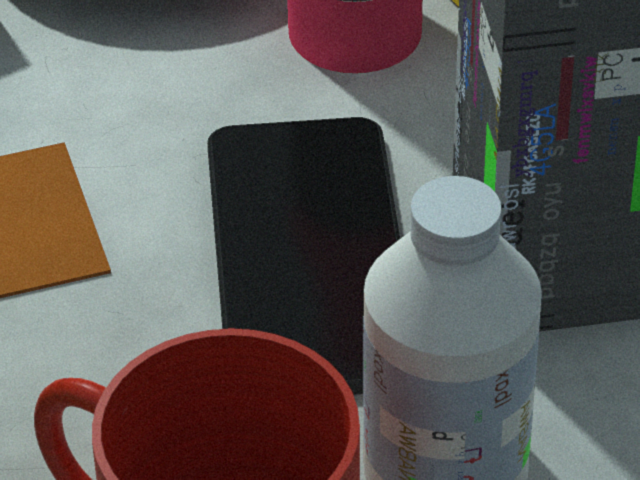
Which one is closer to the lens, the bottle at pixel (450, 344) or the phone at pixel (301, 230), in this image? the bottle
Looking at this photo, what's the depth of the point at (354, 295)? 37.2 inches
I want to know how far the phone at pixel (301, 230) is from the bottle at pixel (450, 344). 7.0 inches
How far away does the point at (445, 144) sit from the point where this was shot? 40.2 inches
